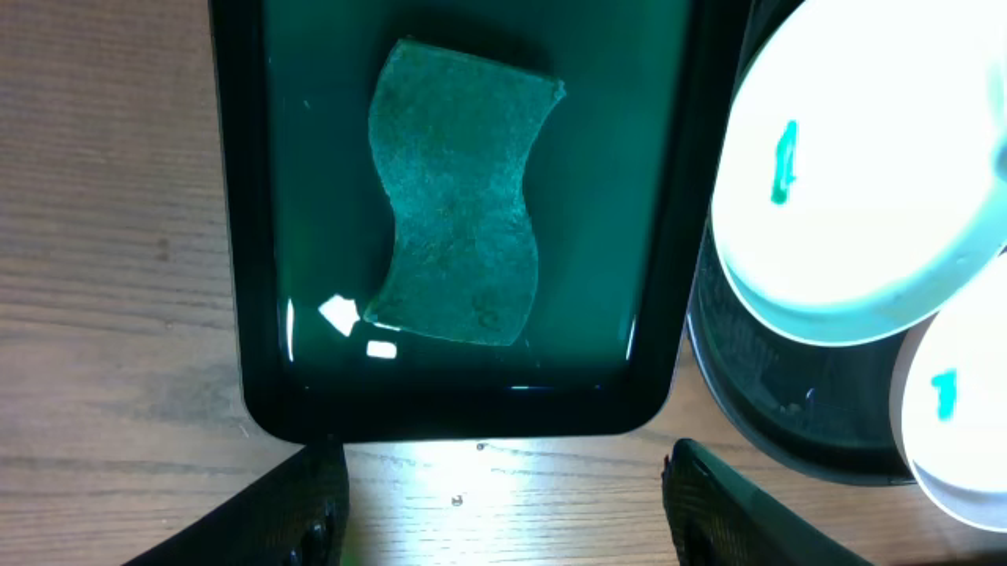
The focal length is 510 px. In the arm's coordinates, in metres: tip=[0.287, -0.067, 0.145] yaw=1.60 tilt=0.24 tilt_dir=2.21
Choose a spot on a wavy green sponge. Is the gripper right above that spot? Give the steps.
Wavy green sponge: pixel (458, 213)
Spot straight below the gripper: (445, 273)
Error right in the image ≈ 0.007 m
Error up in the image ≈ 0.024 m
Image right, in the arm's axes = (cos(yaw), sin(yaw)) = (cos(1.60), sin(1.60)) = (-0.029, 1.000)
Image up, in the arm's axes = (-sin(yaw), cos(yaw)) = (-1.000, -0.029)
Move = error right * image right + error up * image up = 0.007 * (-0.029, 1.000) + 0.024 * (-1.000, -0.029) = (-0.024, 0.006) m
Target = tip + move = (0.287, -0.067) + (-0.024, 0.006) = (0.263, -0.061) m
Distance to move = sqrt((-0.024)^2 + 0.006^2) = 0.025 m
Lined up (within 0.02 m)? 0.025 >= 0.02, so no
